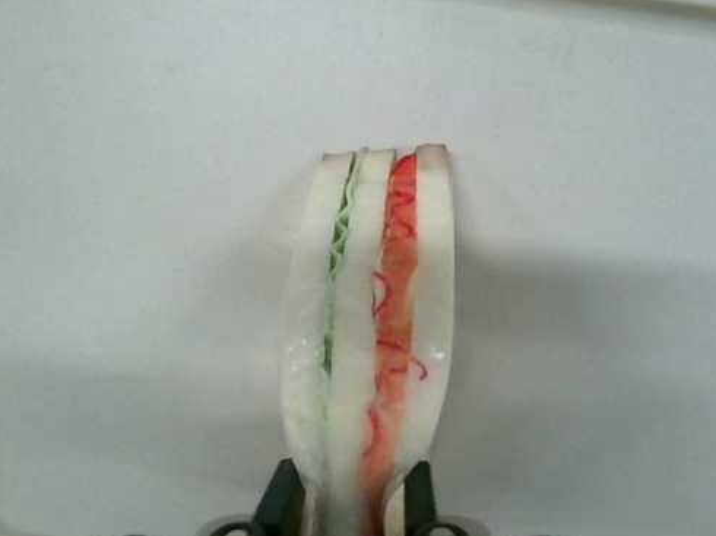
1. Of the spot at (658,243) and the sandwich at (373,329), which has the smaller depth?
The sandwich.
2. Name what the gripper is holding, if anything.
a wrapped sandwich
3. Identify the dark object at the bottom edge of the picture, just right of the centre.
a black gripper finger
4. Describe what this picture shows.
A black two-fingered gripper holds a plastic-wrapped white-bread sandwich with green and orange-red fillings against a plain pale grey surface.
